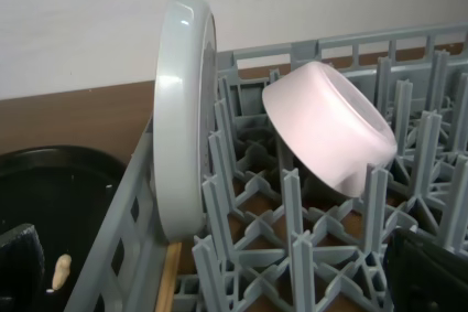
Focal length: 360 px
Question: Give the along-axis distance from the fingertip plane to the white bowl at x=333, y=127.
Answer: 15.7 centimeters

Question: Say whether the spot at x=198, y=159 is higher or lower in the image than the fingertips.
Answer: higher

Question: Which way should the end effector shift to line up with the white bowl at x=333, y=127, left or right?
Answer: right

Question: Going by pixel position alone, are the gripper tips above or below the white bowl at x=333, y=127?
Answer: below

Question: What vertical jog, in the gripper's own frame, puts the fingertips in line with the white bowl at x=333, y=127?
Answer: down 4.4 centimeters

